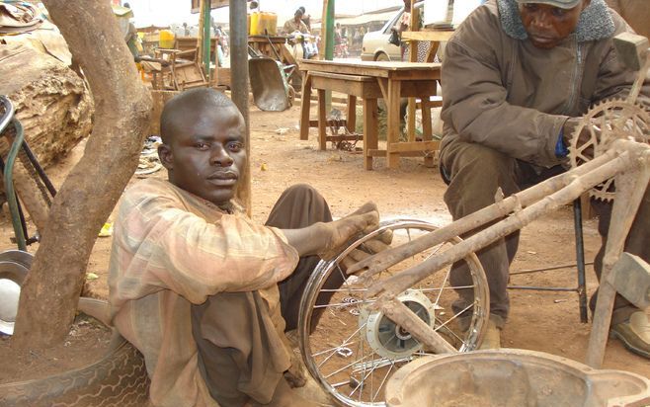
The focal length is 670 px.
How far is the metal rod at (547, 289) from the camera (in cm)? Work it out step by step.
Opposite edges: (507, 287), (578, 290)
True size ≈ 33.0 cm
Size in pixels = √((578 − 507)² + (290 − 287)²) = 71 px
Depth = focal length × true size ÷ size in pixels = 670 × 33.0 ÷ 71 = 311.4 cm
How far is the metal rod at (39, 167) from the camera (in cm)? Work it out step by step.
Opposite edges: (22, 142), (55, 195)
True size ≈ 27.7 cm
Size in pixels = √((55 − 22)² + (195 − 142)²) = 62 px
Depth = focal length × true size ÷ size in pixels = 670 × 27.7 ÷ 62 = 299.3 cm
